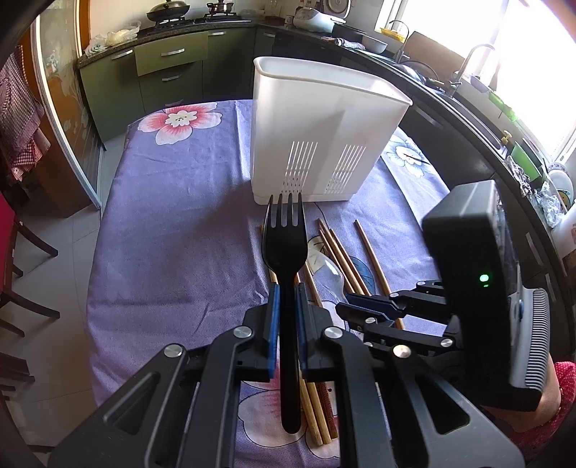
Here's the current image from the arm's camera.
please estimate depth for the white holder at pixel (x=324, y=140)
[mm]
186 millimetres, roughly.
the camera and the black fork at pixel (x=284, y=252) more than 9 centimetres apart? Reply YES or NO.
YES
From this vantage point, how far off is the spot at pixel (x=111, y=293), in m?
It's about 0.173 metres away.
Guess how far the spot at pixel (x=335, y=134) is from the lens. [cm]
Looks like 18.1 centimetres.
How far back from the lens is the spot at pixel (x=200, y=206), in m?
It's 0.245 metres away.
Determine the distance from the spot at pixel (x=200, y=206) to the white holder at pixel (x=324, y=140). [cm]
Just about 15.6 centimetres.
